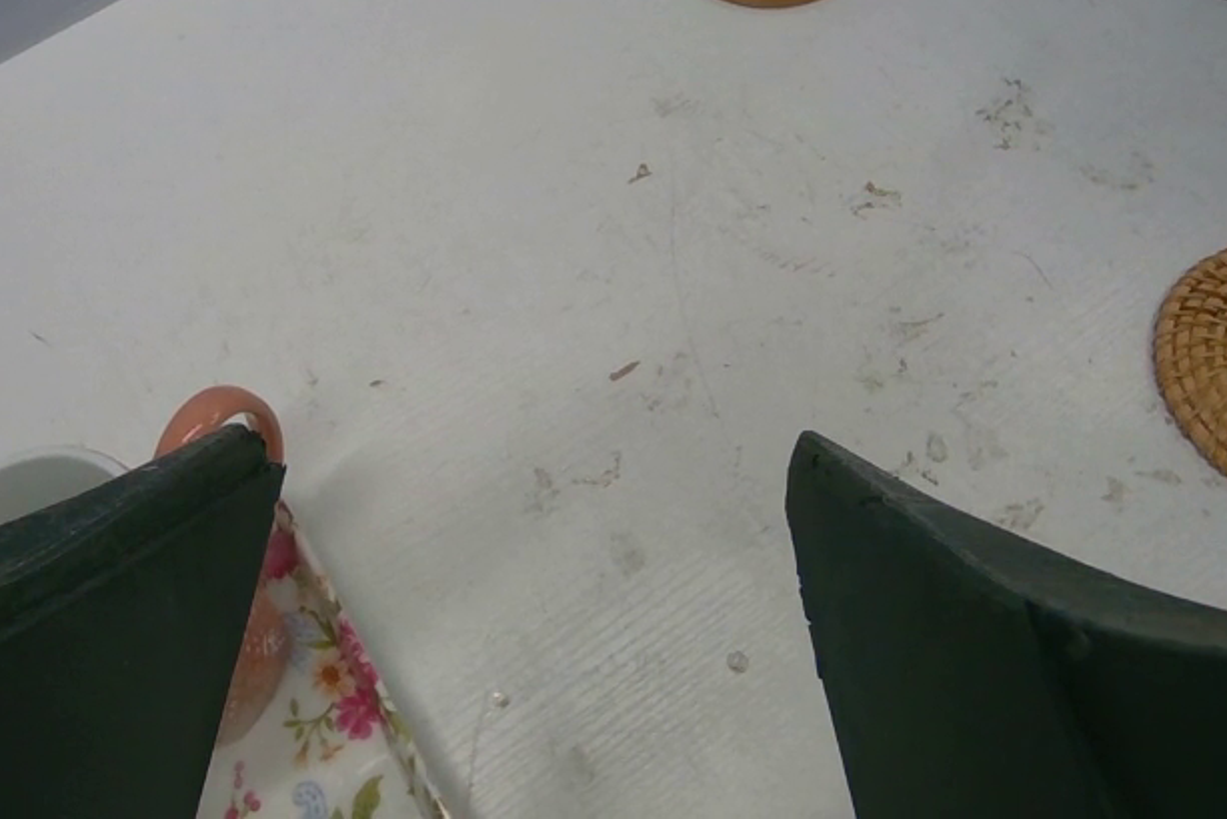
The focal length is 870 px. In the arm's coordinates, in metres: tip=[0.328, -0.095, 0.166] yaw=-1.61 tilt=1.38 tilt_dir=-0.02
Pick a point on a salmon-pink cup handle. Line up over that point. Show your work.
Salmon-pink cup handle: at (217, 403)
Going straight down, the gripper lands at: (610, 624)
Offset right in the image ≈ -0.108 m
Offset up in the image ≈ 0.052 m
Image right, in the arm's axes = (cos(yaw), sin(yaw)) = (cos(-1.61), sin(-1.61)) = (-0.039, -0.999)
Image up, in the arm's axes = (-sin(yaw), cos(yaw)) = (0.999, -0.039)
Move = offset right * image right + offset up * image up = -0.108 * (-0.039, -0.999) + 0.052 * (0.999, -0.039) = (0.056, 0.106) m
Goal = tip + move = (0.328, -0.095) + (0.056, 0.106) = (0.384, 0.011) m
Length of the move = sqrt(0.056^2 + 0.106^2) = 0.120 m
Already lined up (within 0.02 m)? 0.120 >= 0.02, so no
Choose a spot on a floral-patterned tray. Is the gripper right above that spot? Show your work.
Floral-patterned tray: at (323, 763)
Going straight down, the gripper lands at: (610, 624)
Offset right in the image ≈ -0.093 m
Offset up in the image ≈ -0.042 m
Image right, in the arm's axes = (cos(yaw), sin(yaw)) = (cos(-1.61), sin(-1.61)) = (-0.039, -0.999)
Image up, in the arm's axes = (-sin(yaw), cos(yaw)) = (0.999, -0.039)
Move = offset right * image right + offset up * image up = -0.093 * (-0.039, -0.999) + (-0.042) * (0.999, -0.039) = (-0.038, 0.095) m
Goal = tip + move = (0.328, -0.095) + (-0.038, 0.095) = (0.290, 0.000) m
Length of the move = sqrt((-0.038)^2 + 0.095^2) = 0.102 m
Lined up (within 0.02 m)? 0.102 >= 0.02, so no
